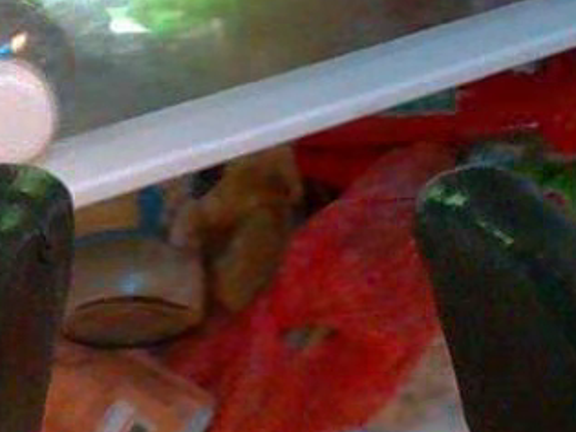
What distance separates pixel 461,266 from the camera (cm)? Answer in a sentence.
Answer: From the lens, pixel 461,266 is about 9.3 cm away.
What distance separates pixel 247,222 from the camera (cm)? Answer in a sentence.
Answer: From the lens, pixel 247,222 is about 38.2 cm away.
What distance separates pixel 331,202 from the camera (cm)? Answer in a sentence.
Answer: From the lens, pixel 331,202 is about 38.9 cm away.
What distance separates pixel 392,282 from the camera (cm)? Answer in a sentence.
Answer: From the lens, pixel 392,282 is about 35.2 cm away.
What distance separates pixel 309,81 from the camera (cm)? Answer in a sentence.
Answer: From the lens, pixel 309,81 is about 26.8 cm away.
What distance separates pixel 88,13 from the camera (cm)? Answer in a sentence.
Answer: From the lens, pixel 88,13 is about 38.6 cm away.
